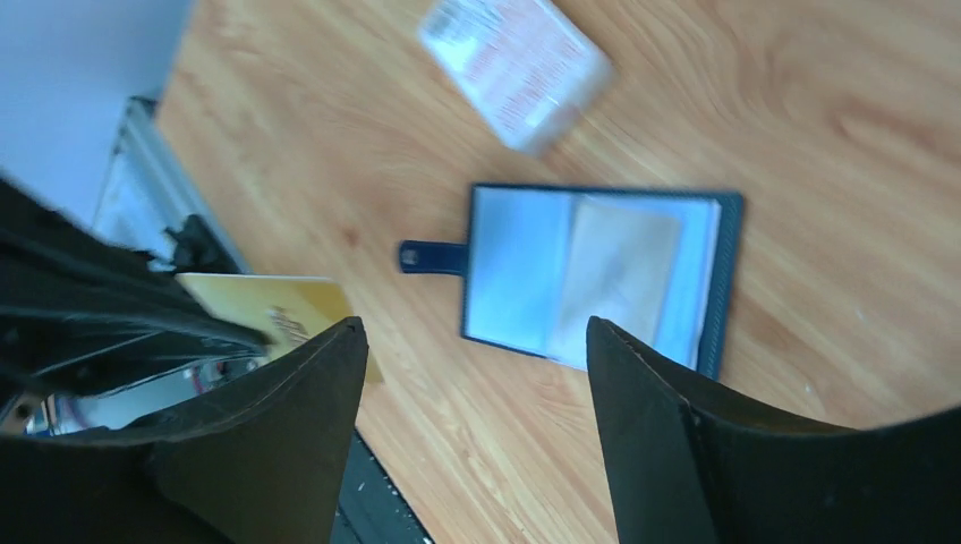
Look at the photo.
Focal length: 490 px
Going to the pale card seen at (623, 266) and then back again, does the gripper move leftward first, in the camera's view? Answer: no
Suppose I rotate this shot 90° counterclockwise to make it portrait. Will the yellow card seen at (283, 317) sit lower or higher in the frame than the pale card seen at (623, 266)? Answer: lower
